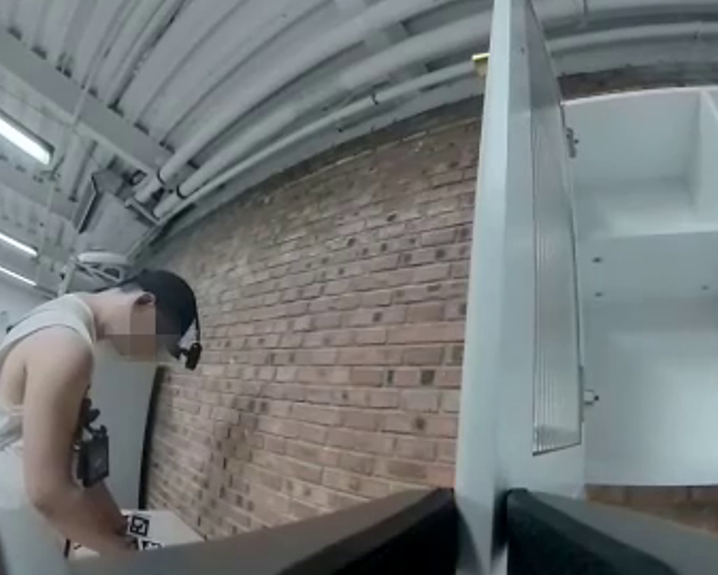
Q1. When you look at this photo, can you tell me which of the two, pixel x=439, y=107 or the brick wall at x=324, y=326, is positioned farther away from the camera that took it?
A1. pixel x=439, y=107

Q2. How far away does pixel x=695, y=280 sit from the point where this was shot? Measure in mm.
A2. It's about 338mm away.

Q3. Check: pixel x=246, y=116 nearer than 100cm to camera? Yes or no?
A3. No

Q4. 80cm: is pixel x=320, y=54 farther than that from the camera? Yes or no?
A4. Yes

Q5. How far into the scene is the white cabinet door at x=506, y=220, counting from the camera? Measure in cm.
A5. Around 11.8cm.

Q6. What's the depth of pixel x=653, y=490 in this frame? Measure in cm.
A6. Looks like 35.0cm.

